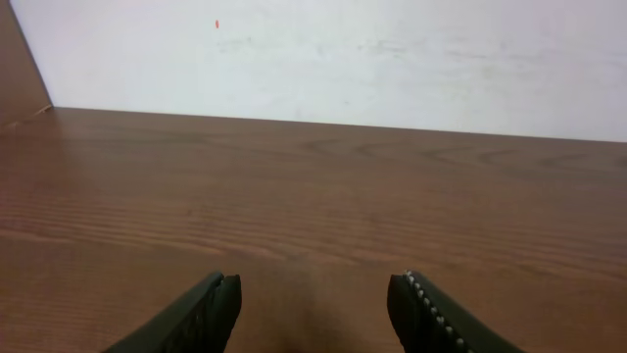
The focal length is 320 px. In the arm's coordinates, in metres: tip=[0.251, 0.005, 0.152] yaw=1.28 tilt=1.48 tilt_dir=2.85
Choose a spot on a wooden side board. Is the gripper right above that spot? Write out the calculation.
Wooden side board: at (153, 199)
Spot straight below the gripper: below the picture
Offset right in the picture ≈ -0.196 m
Offset up in the picture ≈ 0.261 m
Picture right, in the arm's axes = (cos(yaw), sin(yaw)) = (cos(1.28), sin(1.28)) = (0.287, 0.958)
Picture up, in the arm's axes = (-sin(yaw), cos(yaw)) = (-0.958, 0.287)
Move = offset right × picture right + offset up × picture up = -0.196 × (0.287, 0.958) + 0.261 × (-0.958, 0.287) = (-0.306, -0.113) m
New position = tip + move = (0.251, 0.005) + (-0.306, -0.113) = (-0.055, -0.108) m
Distance to move = √((-0.306)² + (-0.113)²) = 0.326 m
Lined up (within 0.02 m)? 0.326 ≥ 0.02, so no
